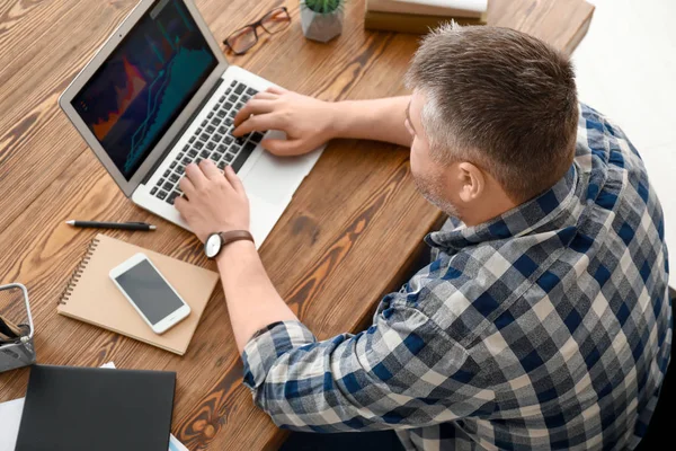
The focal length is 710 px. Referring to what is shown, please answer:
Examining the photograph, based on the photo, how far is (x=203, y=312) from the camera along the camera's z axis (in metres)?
1.25

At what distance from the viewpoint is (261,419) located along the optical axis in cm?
116

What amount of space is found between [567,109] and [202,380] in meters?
0.72

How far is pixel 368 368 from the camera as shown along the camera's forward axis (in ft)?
3.48

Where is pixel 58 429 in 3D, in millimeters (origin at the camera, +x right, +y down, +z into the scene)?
(-444, 323, 1124)

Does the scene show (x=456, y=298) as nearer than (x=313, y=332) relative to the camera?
Yes

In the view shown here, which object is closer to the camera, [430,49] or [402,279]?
[430,49]

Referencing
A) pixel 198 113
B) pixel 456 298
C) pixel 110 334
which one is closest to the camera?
pixel 456 298

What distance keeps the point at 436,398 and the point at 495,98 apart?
1.47 ft

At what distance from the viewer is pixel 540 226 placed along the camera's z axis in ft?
3.51

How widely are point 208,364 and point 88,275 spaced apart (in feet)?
0.90

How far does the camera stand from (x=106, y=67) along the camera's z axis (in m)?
1.23

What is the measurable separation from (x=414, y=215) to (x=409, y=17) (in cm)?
46

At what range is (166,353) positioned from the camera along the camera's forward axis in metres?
1.21

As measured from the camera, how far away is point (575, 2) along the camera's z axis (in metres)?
1.62

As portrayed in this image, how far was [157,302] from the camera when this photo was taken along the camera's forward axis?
4.05ft

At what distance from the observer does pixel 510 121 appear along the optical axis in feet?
3.27

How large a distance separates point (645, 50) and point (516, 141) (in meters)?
1.91

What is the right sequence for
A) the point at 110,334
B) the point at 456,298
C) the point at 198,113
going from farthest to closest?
the point at 198,113 > the point at 110,334 > the point at 456,298

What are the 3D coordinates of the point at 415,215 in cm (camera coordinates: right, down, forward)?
(15, -2, 136)

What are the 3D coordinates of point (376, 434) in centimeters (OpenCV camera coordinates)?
(10, 52, 175)

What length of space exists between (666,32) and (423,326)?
214 centimetres
